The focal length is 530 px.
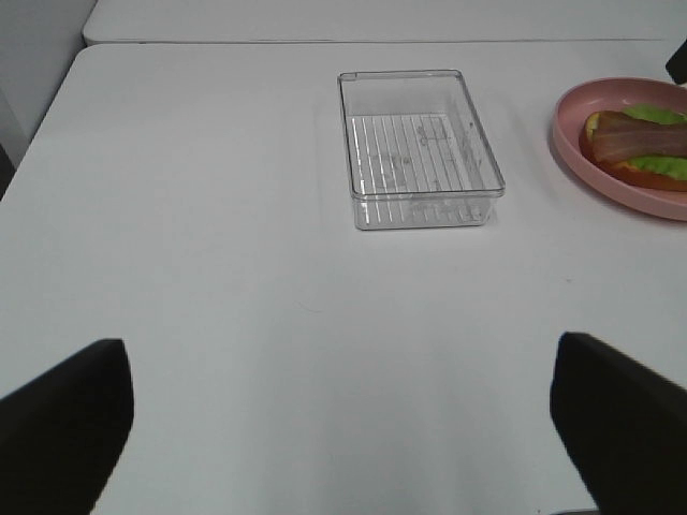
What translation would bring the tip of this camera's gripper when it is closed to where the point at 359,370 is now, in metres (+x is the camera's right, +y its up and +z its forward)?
(0.013, -0.068, 0.267)

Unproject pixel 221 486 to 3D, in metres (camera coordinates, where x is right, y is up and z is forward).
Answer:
(-0.075, -0.158, 0.334)

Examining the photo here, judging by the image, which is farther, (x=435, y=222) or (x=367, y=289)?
(x=435, y=222)

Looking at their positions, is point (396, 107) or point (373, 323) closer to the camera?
point (373, 323)

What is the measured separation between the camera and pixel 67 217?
1.583 ft

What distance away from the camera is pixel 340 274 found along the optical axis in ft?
1.470

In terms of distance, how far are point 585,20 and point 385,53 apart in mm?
300

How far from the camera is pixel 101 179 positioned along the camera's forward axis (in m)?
0.517

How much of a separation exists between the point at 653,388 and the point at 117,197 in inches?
19.30

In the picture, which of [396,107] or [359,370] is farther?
[396,107]

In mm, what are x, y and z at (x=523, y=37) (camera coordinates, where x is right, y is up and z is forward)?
(244, 265, 717)

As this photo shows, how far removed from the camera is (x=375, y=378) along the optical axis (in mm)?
384

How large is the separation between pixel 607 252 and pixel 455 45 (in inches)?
14.19

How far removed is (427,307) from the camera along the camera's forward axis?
427 millimetres

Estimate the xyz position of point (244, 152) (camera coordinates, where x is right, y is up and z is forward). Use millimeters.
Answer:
(-101, 84, 549)

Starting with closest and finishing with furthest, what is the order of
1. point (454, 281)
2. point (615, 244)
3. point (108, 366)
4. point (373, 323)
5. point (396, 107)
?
point (108, 366), point (373, 323), point (454, 281), point (615, 244), point (396, 107)

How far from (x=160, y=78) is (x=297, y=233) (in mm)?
298

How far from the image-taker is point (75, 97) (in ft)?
1.984

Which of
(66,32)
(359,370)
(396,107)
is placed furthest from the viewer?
(66,32)

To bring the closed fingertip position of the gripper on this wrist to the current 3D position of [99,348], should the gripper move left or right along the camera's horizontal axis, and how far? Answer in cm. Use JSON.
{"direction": "left", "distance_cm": 4.9}

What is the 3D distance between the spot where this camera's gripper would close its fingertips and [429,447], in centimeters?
26.2

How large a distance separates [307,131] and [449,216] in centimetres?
19.1

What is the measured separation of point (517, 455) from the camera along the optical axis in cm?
35.0

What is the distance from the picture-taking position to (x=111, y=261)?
0.450m

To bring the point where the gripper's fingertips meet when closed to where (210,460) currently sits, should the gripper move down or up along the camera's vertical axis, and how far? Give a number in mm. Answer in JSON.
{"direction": "down", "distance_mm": 115}

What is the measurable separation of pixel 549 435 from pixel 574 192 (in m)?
0.254

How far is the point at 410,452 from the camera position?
1.148 feet
